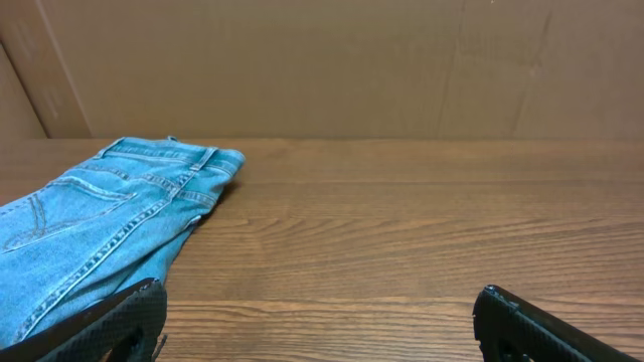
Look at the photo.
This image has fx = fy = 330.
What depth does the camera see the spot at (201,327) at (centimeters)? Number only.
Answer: 27.2
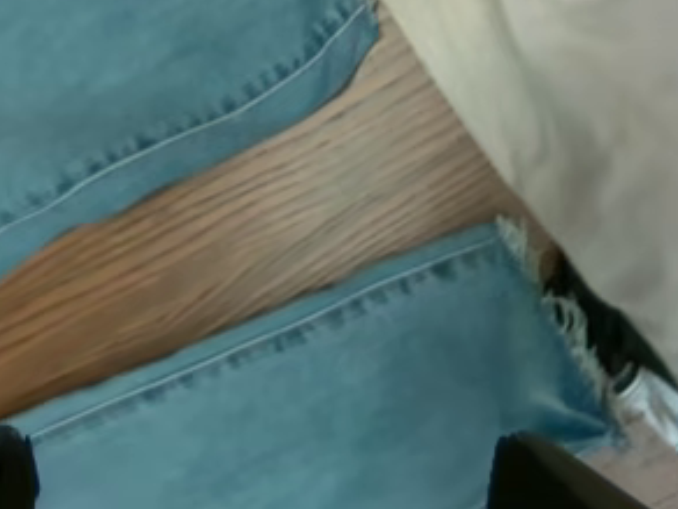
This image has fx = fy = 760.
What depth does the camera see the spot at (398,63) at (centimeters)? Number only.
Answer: 35.9
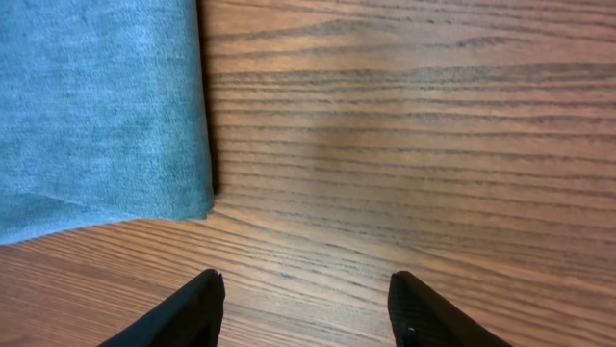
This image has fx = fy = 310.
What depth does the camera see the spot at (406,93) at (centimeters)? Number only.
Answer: 16.6
